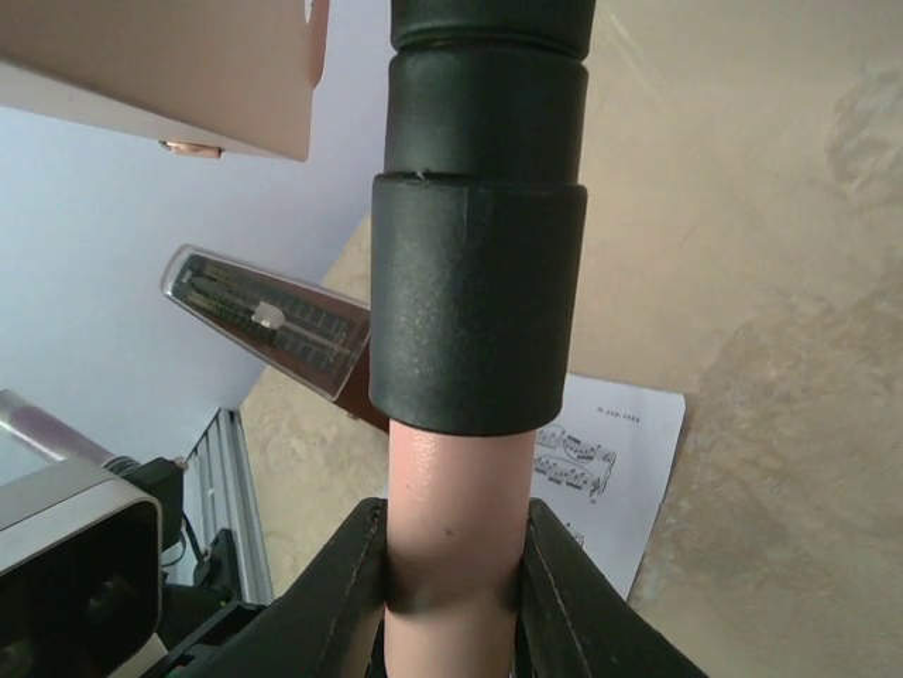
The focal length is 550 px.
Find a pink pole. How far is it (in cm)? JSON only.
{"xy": [459, 490], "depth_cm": 7.1}
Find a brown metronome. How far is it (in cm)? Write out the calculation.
Position in the image: (302, 328)
Opposite edges: (268, 363), (316, 285)
Size in pixels = sqrt((316 - 268)^2 + (363 - 285)^2) = 92 px
Physical size: about 6.5 cm
Distance = focal length * physical size / size in pixels = 550 * 6.5 / 92 = 38.9 cm
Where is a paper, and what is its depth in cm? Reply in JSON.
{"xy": [607, 451], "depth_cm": 30.2}
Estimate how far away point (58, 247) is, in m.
0.598
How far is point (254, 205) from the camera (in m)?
0.662
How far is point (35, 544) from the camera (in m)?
0.094
